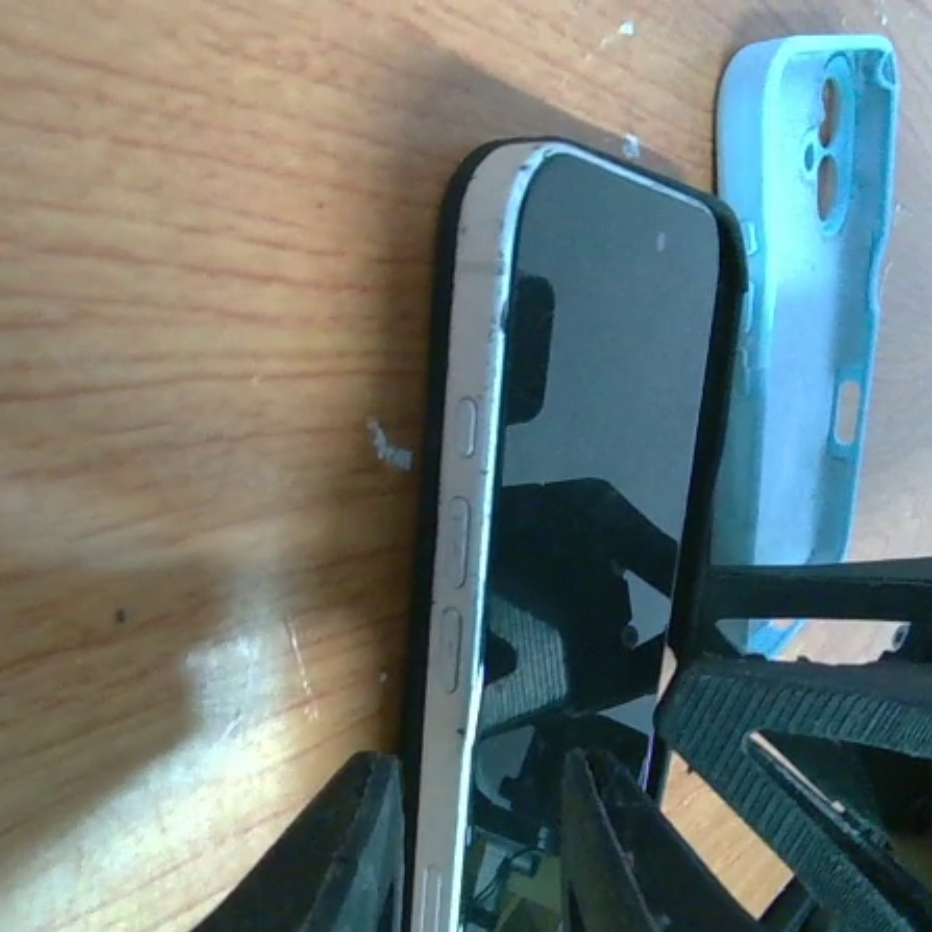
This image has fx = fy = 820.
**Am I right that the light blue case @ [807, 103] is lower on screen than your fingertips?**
No.

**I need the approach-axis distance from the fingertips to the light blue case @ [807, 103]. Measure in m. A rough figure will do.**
0.13 m.

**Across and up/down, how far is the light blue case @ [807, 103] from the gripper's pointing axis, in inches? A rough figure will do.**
3 in to the right and 3 in up.

